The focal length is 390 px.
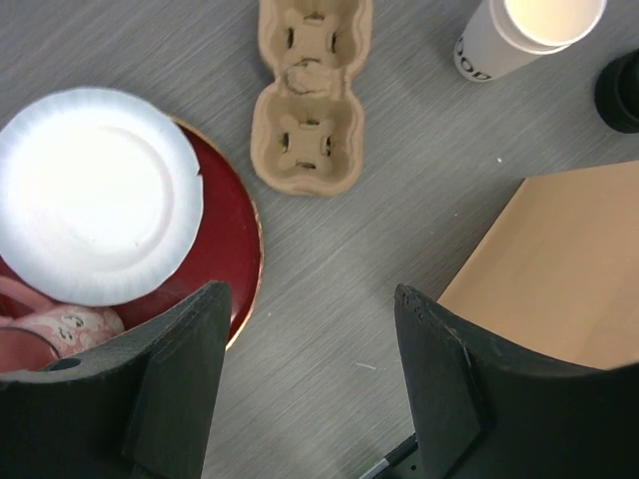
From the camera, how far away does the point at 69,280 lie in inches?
14.95

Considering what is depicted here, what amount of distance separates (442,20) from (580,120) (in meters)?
0.197

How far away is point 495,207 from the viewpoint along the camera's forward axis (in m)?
0.449

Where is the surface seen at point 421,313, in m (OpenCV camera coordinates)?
(0.029, 0.020, 0.111)

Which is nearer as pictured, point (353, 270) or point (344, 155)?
point (344, 155)

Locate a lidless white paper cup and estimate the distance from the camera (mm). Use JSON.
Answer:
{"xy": [524, 35], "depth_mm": 313}

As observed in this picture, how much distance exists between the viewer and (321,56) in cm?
40.2

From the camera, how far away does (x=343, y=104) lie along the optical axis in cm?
37.3

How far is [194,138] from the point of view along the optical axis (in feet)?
1.309

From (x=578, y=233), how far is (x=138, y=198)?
40.6cm

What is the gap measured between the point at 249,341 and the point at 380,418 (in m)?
0.177

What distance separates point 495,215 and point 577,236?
140 mm

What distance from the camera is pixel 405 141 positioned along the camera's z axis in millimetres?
437

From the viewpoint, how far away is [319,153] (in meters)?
0.408

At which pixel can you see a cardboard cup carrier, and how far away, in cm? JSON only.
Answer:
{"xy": [308, 100], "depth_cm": 37.3}

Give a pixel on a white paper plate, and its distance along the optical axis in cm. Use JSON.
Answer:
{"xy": [95, 195], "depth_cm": 39.6}

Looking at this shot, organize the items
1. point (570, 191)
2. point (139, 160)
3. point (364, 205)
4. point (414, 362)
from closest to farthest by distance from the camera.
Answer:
1. point (414, 362)
2. point (570, 191)
3. point (139, 160)
4. point (364, 205)

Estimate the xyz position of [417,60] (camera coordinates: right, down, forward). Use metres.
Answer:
(0.108, -0.202, 0.433)

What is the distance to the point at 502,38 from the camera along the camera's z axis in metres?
0.331

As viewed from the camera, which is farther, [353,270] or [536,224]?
[353,270]
